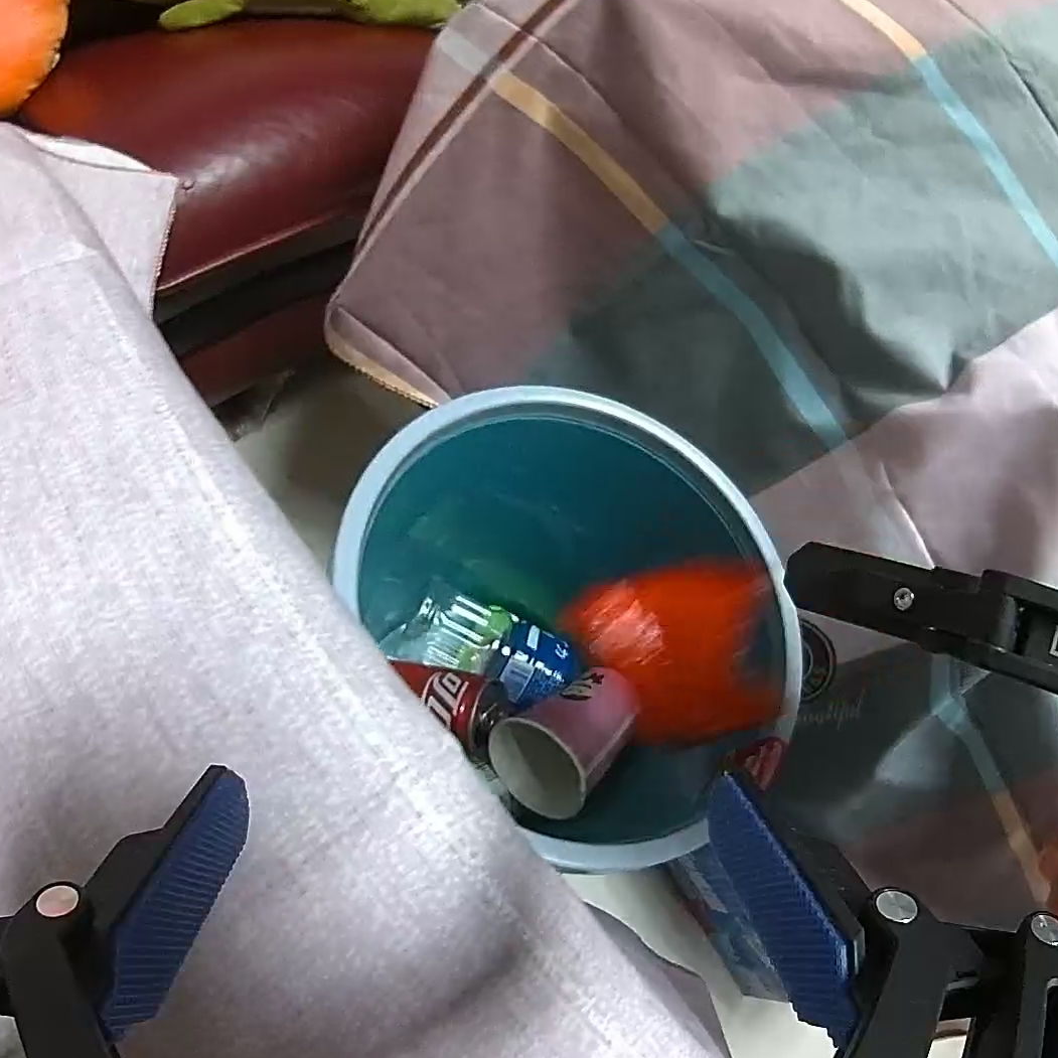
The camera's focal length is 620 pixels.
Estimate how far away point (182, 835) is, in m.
0.09
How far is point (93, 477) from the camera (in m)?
0.16
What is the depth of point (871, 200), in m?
0.21
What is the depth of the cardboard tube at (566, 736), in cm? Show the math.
Physical span ≈ 6.1 cm
Edge pixels: (545, 698), (594, 786)
Span in pixels = √((594 − 545)² + (786 − 698)²) = 101 px
Distance from the camera = focal length × physical span ÷ span in pixels = 620 × 6.1 ÷ 101 = 37.4 cm
